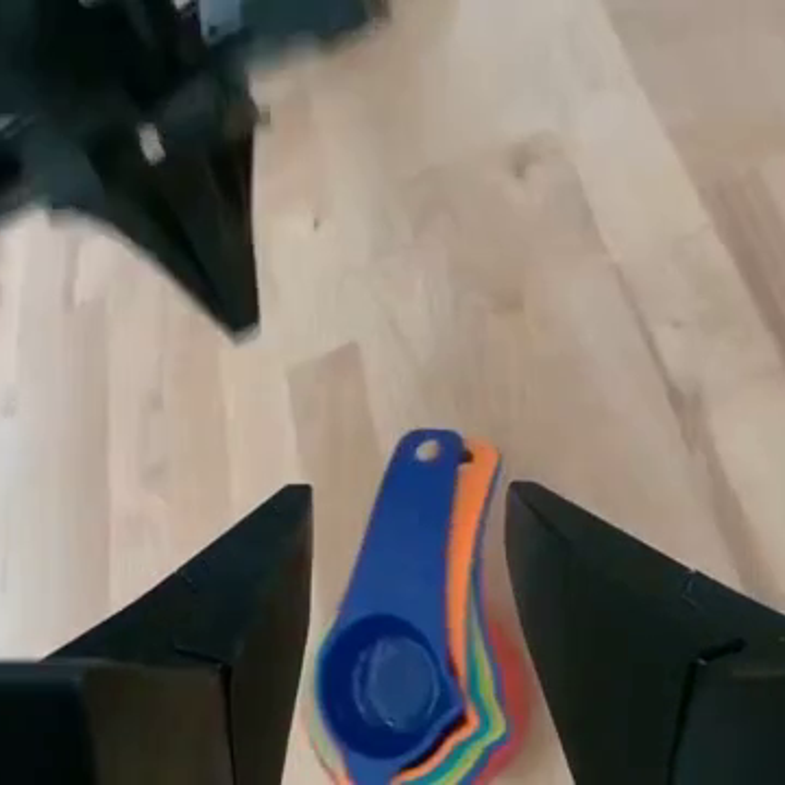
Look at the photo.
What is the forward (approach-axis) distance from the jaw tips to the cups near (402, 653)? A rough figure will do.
around 12 centimetres
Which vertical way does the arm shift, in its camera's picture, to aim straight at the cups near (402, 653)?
down
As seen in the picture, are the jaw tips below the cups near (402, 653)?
no
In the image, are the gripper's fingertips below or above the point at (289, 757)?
above
